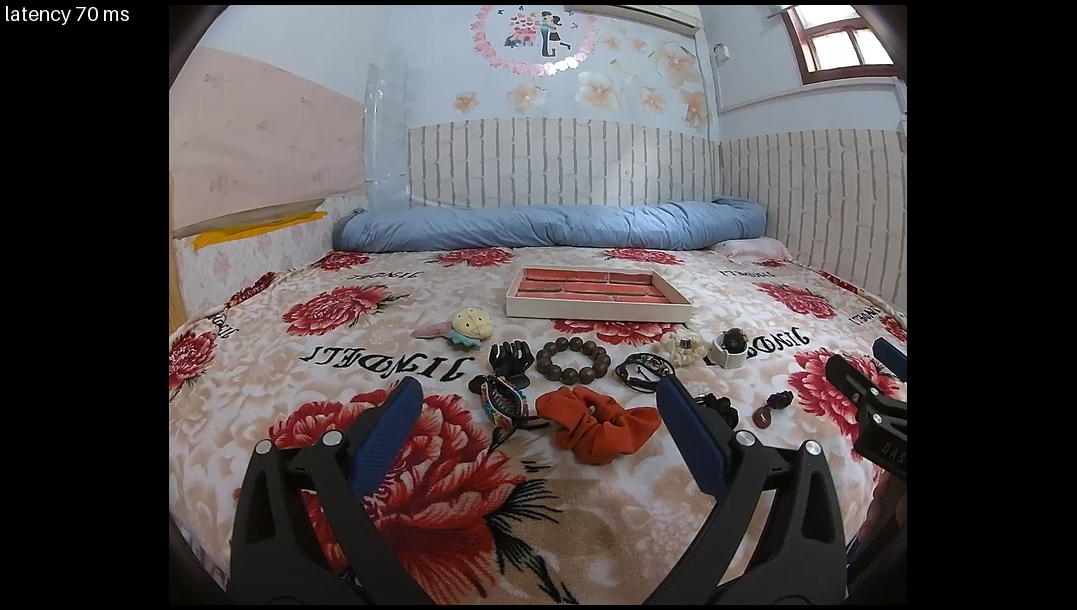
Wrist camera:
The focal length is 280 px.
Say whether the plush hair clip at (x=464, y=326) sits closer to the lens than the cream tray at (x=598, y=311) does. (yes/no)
yes
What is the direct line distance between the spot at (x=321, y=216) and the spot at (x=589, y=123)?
roughly 137.8 centimeters
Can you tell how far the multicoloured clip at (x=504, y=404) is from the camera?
roughly 25.5 centimeters
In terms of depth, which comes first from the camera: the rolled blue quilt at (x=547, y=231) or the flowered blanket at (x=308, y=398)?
the flowered blanket
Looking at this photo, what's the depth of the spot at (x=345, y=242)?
roughly 101.3 centimeters
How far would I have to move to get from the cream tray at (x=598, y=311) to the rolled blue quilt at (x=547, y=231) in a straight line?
roughly 65.7 centimeters
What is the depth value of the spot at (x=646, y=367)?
roughly 33.5 centimeters
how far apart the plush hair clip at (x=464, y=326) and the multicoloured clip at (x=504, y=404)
roughly 15.6 centimeters
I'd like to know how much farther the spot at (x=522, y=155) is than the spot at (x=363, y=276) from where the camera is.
roughly 60.7 centimeters
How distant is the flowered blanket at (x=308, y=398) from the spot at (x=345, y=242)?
roughly 102.2 centimeters
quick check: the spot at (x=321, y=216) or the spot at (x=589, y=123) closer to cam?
the spot at (x=321, y=216)
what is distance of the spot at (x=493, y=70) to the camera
roughly 115.7 centimeters
